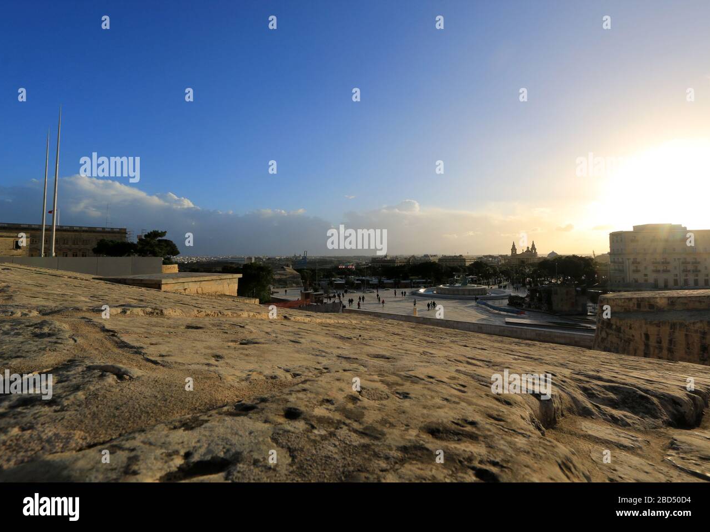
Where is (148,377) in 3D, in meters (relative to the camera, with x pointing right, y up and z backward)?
(-1.23, -0.66, -2.00)

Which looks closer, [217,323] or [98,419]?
[98,419]

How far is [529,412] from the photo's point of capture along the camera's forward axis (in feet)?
7.13

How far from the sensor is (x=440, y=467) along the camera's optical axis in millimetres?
1374

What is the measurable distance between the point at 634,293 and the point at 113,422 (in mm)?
11172

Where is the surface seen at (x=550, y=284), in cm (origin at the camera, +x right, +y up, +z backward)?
(3679, -347, -6286)

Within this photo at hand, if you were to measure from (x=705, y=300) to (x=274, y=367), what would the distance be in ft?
30.6

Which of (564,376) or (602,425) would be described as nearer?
(602,425)

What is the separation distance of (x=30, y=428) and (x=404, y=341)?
13.0ft

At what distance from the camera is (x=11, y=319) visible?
120 inches

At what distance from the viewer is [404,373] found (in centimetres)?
265

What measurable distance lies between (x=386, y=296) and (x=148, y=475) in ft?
154

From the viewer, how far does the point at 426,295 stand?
46.0m

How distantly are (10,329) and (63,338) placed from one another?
515 mm

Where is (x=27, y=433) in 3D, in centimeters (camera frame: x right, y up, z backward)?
(-132, -68, -136)

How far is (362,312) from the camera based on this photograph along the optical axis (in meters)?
16.2

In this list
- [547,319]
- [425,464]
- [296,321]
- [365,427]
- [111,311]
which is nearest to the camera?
[425,464]

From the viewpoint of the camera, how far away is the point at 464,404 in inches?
82.0

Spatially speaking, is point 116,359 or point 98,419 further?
point 116,359

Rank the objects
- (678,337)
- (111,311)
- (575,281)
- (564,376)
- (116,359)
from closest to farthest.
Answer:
(116,359) < (564,376) < (111,311) < (678,337) < (575,281)

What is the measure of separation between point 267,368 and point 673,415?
3.18 metres

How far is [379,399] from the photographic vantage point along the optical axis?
203cm

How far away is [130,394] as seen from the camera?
1.75 meters
